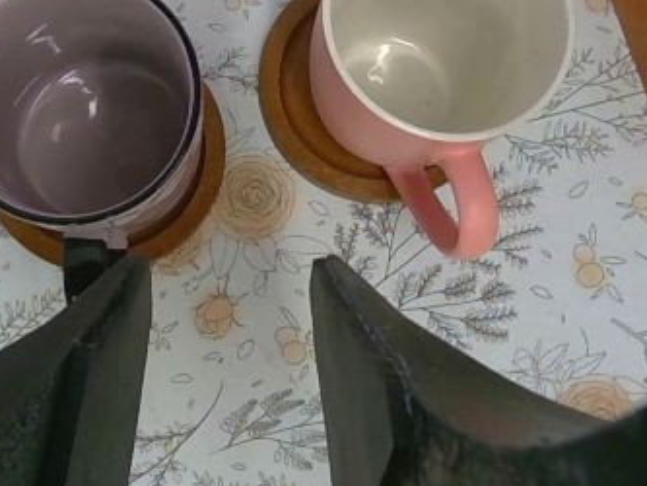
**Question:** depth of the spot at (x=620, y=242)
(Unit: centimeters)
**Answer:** 36.4 centimeters.

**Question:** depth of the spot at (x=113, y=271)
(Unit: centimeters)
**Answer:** 12.8 centimeters.

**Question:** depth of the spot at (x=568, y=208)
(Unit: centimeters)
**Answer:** 36.3 centimeters.

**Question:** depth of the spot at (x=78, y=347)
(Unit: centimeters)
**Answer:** 9.5 centimeters.

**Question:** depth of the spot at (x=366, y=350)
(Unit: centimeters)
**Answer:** 9.7 centimeters.

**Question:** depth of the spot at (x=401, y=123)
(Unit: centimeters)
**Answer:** 24.0 centimeters.

